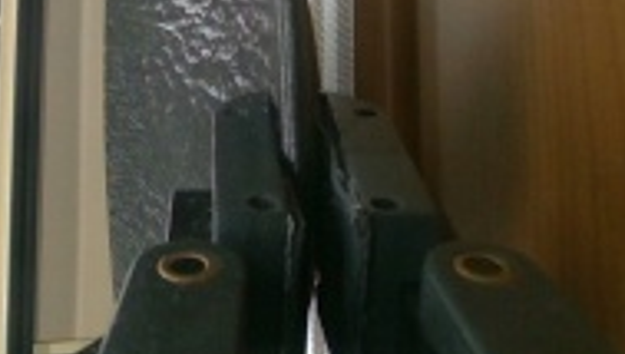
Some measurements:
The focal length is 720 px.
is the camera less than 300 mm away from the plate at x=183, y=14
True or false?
True
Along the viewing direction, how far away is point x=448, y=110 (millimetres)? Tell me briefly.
Point x=448, y=110 lies at roughly 199 mm from the camera.
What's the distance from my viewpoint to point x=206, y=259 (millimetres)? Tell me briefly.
Along the camera's viewing axis, point x=206, y=259 is 74 mm out.
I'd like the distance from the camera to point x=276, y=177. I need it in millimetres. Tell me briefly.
The distance from the camera to point x=276, y=177 is 88 mm.
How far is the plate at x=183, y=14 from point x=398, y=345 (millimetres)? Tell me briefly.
Going straight from the plate at x=183, y=14 to point x=398, y=345 covers 116 mm.
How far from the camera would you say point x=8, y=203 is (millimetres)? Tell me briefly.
The distance from the camera to point x=8, y=203 is 1070 mm.
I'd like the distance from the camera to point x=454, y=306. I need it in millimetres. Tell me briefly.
The camera is separated from point x=454, y=306 by 70 mm.
